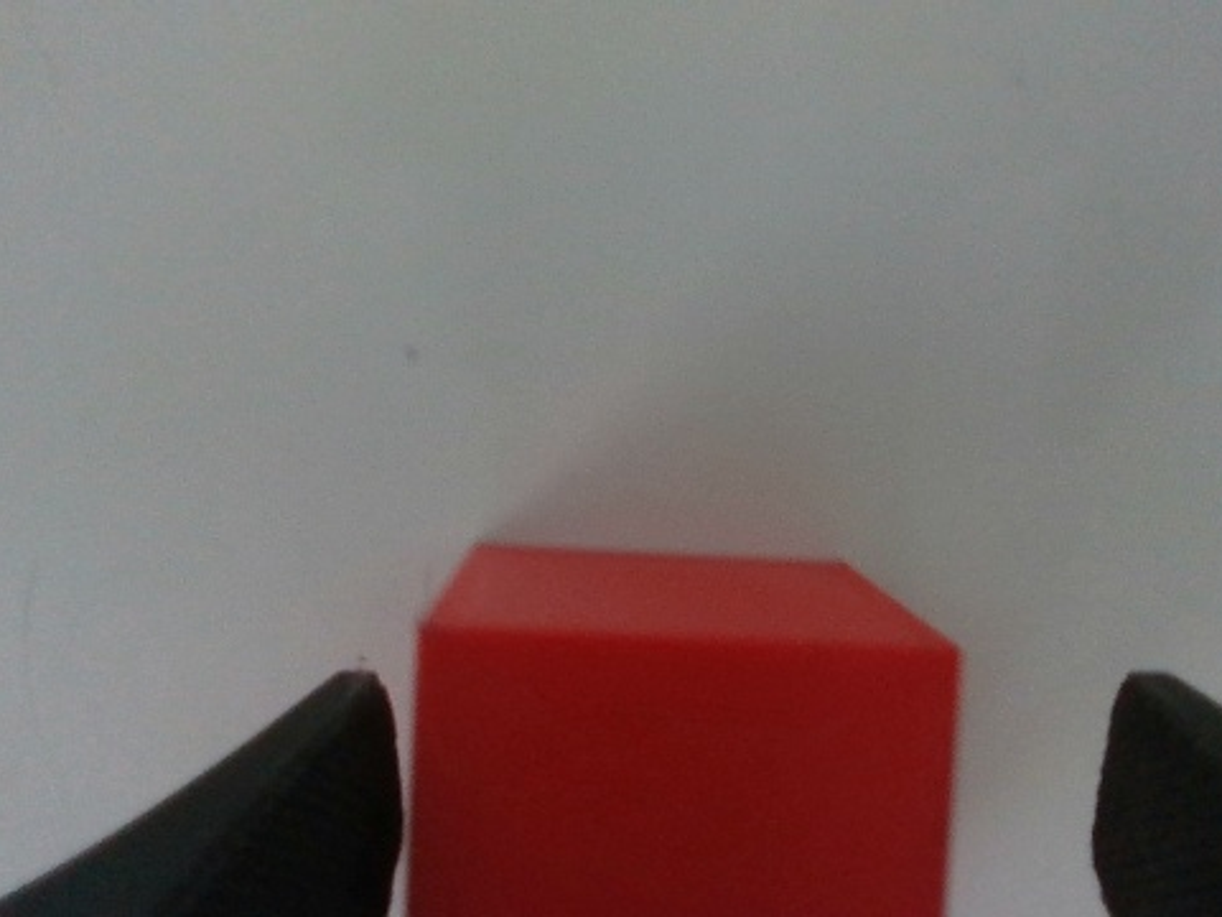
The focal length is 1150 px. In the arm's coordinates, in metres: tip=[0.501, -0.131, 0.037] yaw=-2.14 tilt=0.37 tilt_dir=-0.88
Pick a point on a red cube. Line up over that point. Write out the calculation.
Red cube: at (688, 752)
Going straight down, the gripper lands at: (741, 775)
Error right in the image ≈ -0.006 m
Error up in the image ≈ 0.004 m
Image right, in the arm's axes = (cos(yaw), sin(yaw)) = (cos(-2.14), sin(-2.14)) = (-0.539, -0.842)
Image up, in the arm's axes = (-sin(yaw), cos(yaw)) = (0.842, -0.539)
Move = error right · image right + error up · image up = -0.006 · (-0.539, -0.842) + 0.004 · (0.842, -0.539) = (0.007, 0.003) m
Goal = tip + move = (0.501, -0.131) + (0.007, 0.003) = (0.508, -0.128) m
Distance to move = √(0.007² + 0.003²) = 0.008 m
Lined up before moving (within 0.02 m)? 0.008 < 0.02, so yes
